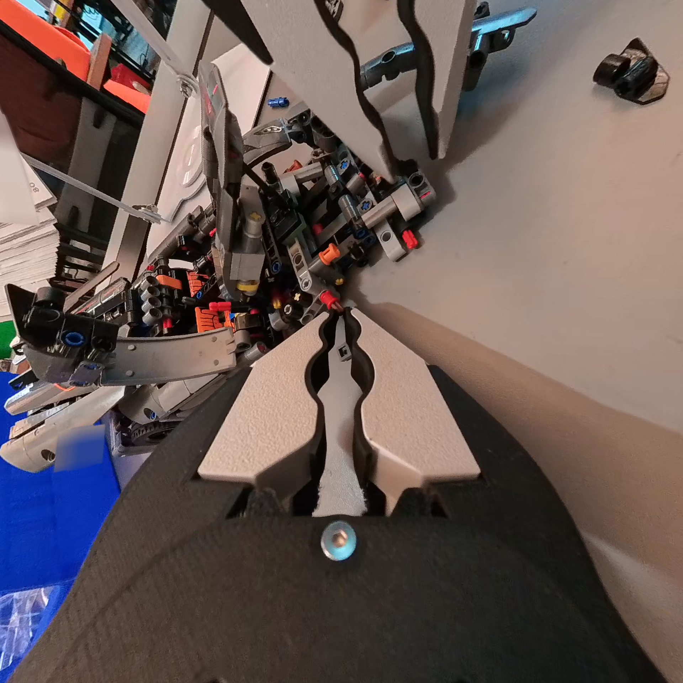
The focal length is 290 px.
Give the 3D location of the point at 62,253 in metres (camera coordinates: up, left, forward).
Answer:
(0.319, 1.009, 1.035)

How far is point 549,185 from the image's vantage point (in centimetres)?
10.9

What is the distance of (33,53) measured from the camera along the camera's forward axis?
0.764 meters

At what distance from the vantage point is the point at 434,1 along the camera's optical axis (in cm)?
8.2

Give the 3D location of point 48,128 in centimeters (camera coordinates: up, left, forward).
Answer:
(62.6, 85.9, 84.1)

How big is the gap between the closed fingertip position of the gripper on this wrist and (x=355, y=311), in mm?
27

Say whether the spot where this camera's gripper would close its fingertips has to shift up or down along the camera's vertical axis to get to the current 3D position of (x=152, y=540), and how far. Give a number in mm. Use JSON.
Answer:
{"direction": "down", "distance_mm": 52}

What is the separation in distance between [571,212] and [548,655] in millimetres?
124

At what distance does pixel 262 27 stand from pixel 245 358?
12.1cm

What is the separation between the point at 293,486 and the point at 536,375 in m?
0.091

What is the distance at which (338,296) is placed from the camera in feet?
0.502

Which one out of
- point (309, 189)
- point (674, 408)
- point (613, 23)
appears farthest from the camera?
point (309, 189)

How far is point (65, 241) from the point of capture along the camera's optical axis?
1019 mm

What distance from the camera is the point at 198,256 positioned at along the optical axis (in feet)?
0.650

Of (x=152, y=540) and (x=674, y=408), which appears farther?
(x=674, y=408)

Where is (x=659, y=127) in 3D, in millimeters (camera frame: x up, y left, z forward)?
(70, -103, 93)

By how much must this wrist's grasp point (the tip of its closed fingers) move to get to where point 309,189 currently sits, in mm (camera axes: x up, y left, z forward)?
(71, 18, 11)

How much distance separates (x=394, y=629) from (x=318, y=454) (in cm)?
3.7

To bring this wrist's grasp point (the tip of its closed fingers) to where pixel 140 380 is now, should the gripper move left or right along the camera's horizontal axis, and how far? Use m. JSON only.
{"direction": "left", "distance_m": 0.093}

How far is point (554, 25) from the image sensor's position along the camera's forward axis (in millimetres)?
116

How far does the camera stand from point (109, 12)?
2.861 m

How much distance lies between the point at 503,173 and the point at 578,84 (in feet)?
0.121

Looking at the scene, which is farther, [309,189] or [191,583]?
[309,189]

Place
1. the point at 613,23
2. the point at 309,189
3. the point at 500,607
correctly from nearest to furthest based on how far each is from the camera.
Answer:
1. the point at 500,607
2. the point at 613,23
3. the point at 309,189

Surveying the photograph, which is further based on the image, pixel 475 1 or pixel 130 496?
pixel 475 1

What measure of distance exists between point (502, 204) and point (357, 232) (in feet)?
0.207

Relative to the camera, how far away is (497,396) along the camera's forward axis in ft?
0.358
